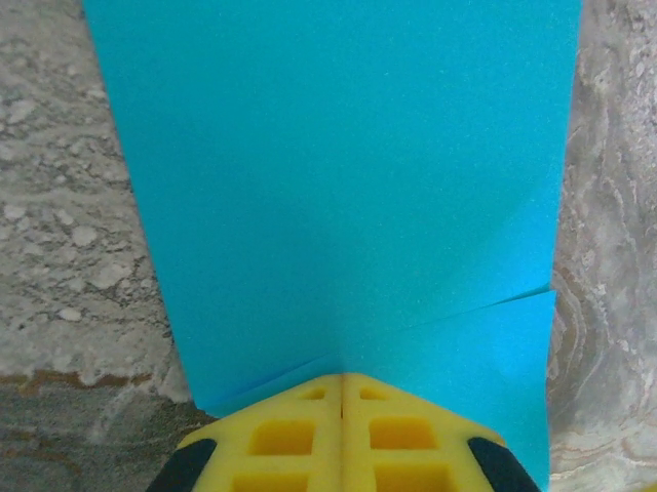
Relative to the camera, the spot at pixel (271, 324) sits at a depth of 3.2 in.
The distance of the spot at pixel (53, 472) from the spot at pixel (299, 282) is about 2.2 in.
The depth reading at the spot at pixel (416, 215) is 3.6 in.
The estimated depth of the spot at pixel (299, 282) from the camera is 3.2 in.
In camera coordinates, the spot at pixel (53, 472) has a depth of 2.8 in.
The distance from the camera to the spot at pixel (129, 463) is 3.0 in.
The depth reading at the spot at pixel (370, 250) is 3.5 in.
